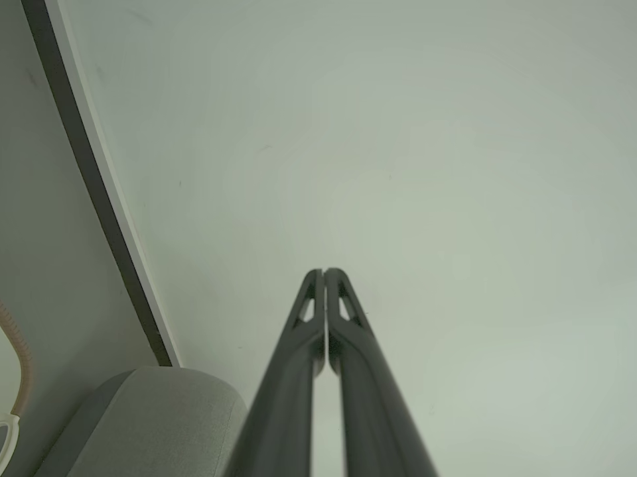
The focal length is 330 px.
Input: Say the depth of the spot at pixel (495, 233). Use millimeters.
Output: 683mm
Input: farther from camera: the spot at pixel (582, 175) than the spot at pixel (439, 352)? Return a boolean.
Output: false
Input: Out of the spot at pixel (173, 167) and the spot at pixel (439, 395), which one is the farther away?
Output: the spot at pixel (439, 395)
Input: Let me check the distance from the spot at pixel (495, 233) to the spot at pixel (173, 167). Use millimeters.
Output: 674mm
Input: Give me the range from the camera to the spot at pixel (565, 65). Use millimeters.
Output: 526mm
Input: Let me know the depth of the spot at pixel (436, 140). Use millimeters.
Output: 596mm
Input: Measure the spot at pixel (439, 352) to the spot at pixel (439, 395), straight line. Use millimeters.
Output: 200mm
